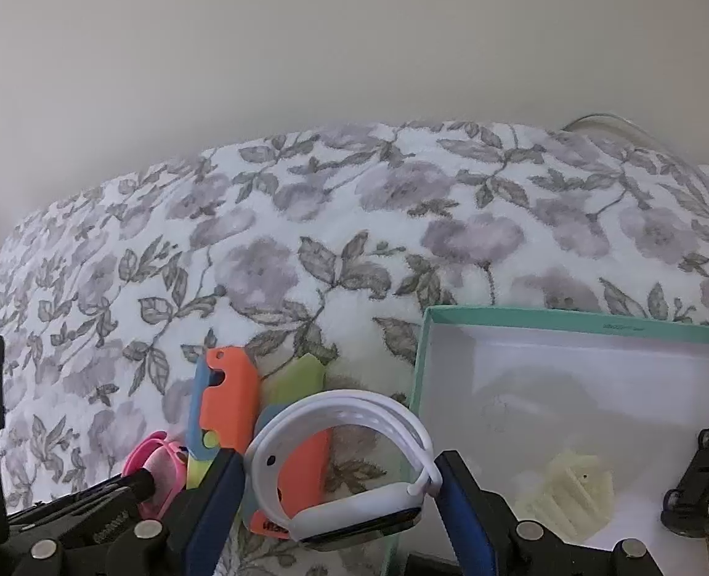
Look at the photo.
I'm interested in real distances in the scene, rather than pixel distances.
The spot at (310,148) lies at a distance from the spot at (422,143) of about 109 mm.
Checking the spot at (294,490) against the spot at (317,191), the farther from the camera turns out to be the spot at (317,191).
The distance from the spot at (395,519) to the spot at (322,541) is 21 mm.
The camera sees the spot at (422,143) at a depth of 324 mm.
